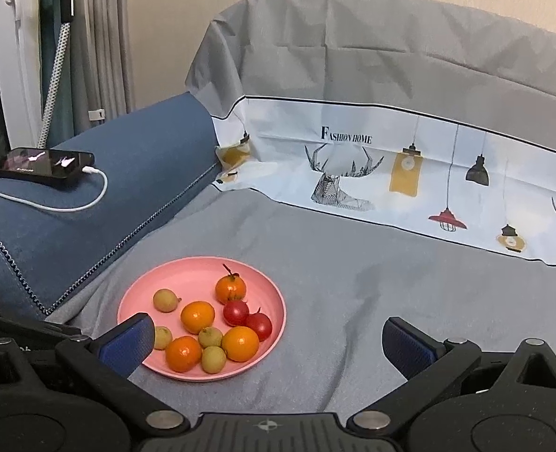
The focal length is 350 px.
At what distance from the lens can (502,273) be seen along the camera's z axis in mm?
496

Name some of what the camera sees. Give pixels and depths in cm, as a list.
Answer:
- plate (136,297): 40.7 cm

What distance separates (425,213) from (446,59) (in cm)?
33.3

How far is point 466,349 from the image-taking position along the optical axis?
8.1cm

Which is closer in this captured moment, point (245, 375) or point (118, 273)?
point (245, 375)

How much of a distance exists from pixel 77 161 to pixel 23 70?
83.9cm

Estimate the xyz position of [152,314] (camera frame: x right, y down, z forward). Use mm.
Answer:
(-153, 107, 400)

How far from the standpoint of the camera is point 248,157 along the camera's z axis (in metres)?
0.79

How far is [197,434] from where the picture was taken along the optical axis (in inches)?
2.03

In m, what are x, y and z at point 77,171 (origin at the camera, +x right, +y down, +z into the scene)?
(-0.248, -0.069, 0.382)

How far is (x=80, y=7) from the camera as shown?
655mm

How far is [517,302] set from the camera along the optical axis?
43.7 centimetres

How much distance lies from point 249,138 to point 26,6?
87.2cm

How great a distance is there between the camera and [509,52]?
577mm

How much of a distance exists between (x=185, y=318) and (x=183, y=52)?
35.64 inches

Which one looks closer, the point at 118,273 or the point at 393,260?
the point at 118,273

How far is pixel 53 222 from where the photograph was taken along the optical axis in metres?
0.35

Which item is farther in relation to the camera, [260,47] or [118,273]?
[260,47]
